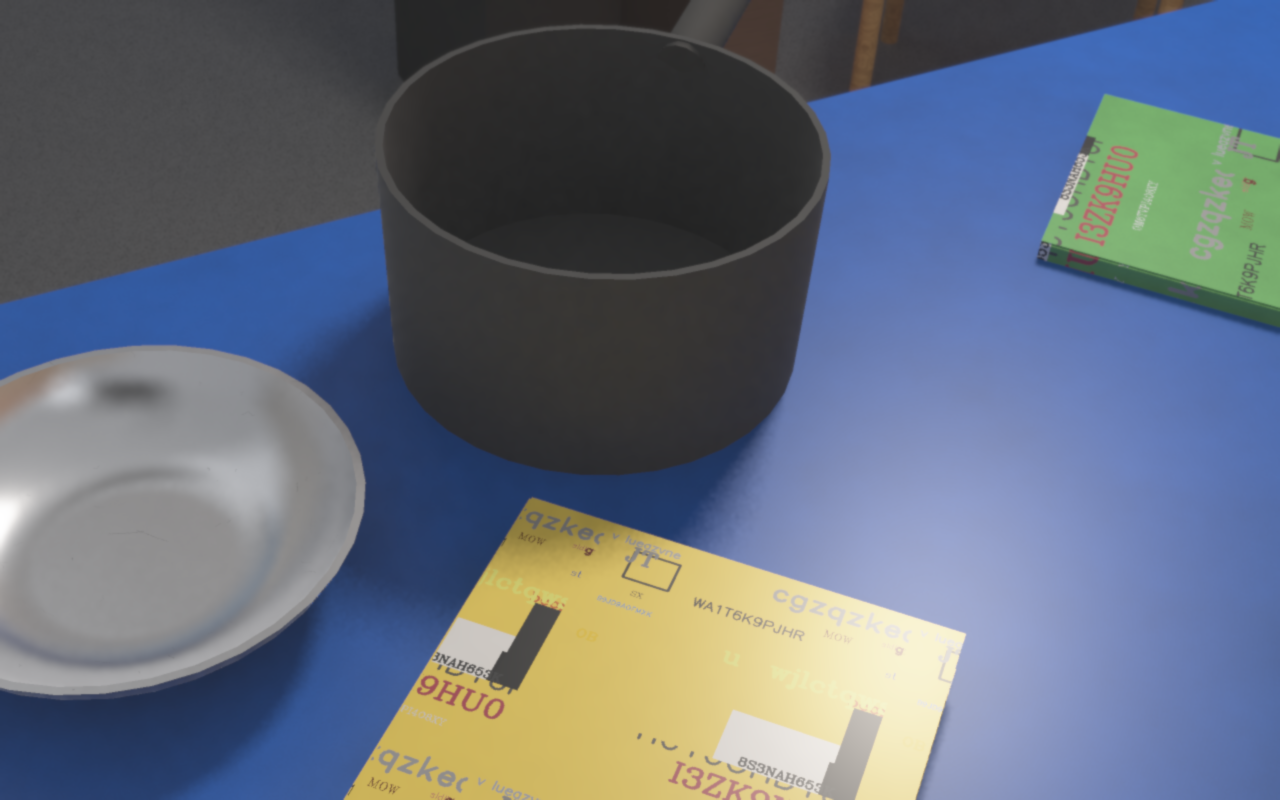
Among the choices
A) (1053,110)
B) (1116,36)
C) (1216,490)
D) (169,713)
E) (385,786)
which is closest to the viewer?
(385,786)

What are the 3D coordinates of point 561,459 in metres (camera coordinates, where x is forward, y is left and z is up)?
(0.620, 0.029, -0.022)

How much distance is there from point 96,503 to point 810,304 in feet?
0.984

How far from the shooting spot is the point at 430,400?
2.091 feet

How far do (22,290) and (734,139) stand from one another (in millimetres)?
1653

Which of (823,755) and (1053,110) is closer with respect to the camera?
(823,755)

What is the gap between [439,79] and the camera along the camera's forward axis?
0.660 m

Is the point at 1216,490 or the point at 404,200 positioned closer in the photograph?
the point at 404,200

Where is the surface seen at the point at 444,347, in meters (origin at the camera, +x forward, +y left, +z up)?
(0.608, 0.071, 0.019)

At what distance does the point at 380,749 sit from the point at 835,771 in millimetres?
138

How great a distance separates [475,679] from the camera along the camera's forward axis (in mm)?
526

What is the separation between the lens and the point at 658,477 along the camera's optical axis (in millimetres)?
625

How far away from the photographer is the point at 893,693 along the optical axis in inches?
20.89

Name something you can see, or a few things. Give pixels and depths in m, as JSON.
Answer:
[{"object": "pot", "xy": [600, 198], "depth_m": 0.736}]

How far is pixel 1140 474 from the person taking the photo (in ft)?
2.100

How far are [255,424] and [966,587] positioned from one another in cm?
26.4

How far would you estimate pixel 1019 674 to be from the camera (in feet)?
1.850

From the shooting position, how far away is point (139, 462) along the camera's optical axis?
609 millimetres
